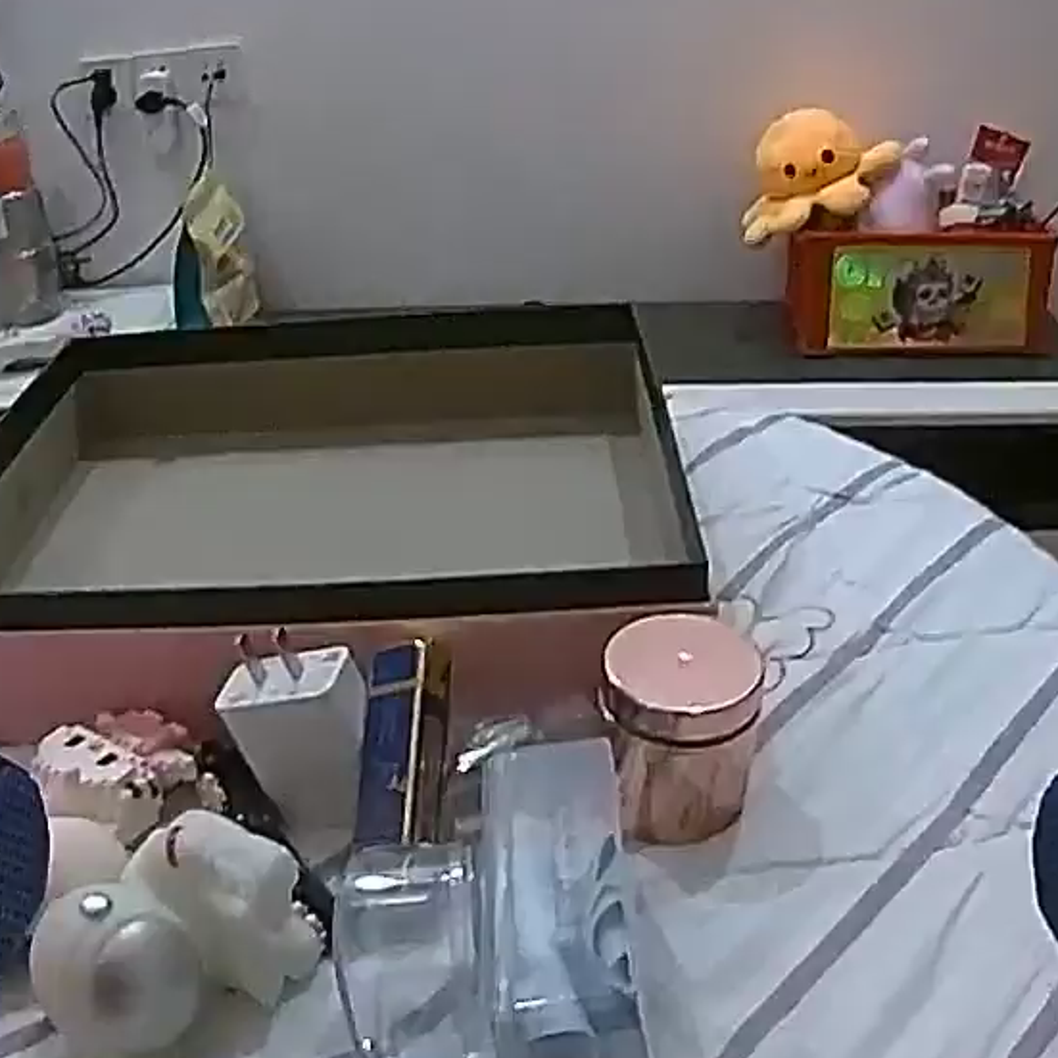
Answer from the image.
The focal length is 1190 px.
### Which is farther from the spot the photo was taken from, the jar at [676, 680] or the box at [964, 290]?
box

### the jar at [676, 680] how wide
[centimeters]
4

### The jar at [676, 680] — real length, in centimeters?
7

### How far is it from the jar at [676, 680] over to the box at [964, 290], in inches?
47

